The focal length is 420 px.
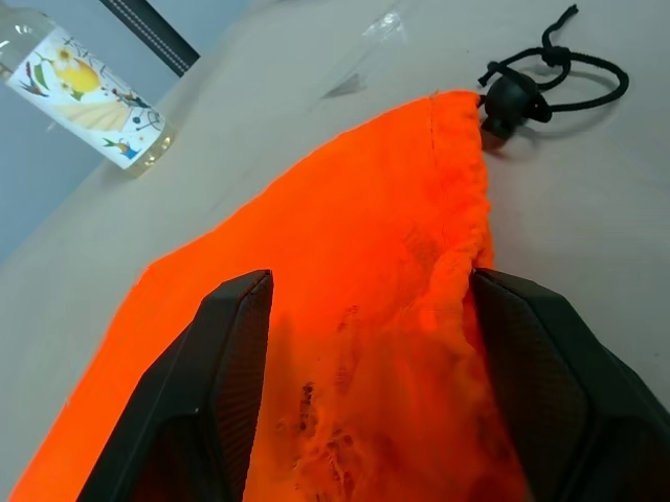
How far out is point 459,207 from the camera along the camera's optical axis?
114 mm

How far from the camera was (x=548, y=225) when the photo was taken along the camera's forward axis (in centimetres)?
11.0

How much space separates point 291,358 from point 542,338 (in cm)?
6.7

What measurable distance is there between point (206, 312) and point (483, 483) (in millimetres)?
61

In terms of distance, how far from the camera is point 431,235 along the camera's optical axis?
113 millimetres

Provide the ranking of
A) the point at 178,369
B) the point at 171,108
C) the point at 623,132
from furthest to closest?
1. the point at 171,108
2. the point at 623,132
3. the point at 178,369

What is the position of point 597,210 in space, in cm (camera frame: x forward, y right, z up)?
(10.6, 6.8, 1.0)

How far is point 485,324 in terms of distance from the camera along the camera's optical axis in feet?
0.301

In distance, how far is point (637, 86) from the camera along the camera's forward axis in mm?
120

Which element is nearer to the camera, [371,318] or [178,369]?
[178,369]

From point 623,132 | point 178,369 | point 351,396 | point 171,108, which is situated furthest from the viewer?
point 171,108

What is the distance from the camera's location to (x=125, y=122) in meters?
0.361

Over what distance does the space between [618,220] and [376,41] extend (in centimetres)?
19.0

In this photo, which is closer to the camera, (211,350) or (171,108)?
(211,350)

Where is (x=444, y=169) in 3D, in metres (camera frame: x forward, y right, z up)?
(0.126, 0.034, 0.025)

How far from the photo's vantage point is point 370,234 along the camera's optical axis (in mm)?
127

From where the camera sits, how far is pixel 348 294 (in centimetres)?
11.7

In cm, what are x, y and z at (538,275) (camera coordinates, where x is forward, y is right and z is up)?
(10.1, 5.0, -0.6)

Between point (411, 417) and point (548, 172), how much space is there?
0.278ft

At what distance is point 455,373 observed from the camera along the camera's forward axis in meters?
0.078

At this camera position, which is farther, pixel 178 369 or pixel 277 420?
pixel 277 420

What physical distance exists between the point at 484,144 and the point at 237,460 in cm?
12.3

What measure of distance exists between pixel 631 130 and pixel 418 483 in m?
0.109
